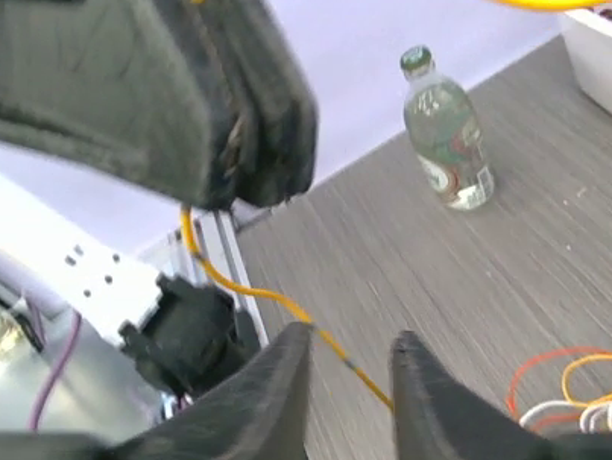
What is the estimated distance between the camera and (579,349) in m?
0.434

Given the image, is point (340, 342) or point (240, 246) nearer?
point (340, 342)

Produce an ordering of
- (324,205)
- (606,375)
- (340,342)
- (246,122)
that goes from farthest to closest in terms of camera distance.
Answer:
(324,205) → (340,342) → (606,375) → (246,122)

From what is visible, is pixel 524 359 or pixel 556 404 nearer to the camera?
pixel 556 404

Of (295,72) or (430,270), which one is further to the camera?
(430,270)

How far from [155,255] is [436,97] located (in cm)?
44.9

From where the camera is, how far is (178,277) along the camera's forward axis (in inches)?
19.27

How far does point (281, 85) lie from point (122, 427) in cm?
62.1

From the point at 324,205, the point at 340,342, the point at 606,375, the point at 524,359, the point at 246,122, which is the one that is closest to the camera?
the point at 246,122

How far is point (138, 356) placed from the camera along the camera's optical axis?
0.469 meters

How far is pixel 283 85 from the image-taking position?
7.7 centimetres

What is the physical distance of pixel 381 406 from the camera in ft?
1.598

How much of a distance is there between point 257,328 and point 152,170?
558 millimetres

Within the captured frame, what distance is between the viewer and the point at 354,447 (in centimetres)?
47.3

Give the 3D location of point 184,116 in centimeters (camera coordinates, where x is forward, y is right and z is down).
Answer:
(7.2, -1.4, -1.3)

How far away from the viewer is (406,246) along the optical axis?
599 millimetres

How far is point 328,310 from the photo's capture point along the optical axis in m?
0.591

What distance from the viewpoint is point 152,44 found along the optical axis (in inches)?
2.93

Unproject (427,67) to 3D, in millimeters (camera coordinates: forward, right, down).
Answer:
(505, 103, -137)

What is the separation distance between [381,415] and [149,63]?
44.9 centimetres

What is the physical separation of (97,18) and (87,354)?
28.56 inches

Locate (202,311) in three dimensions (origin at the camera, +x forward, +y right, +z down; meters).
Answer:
(0.485, -0.082, 0.067)

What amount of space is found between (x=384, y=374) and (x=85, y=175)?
0.452m
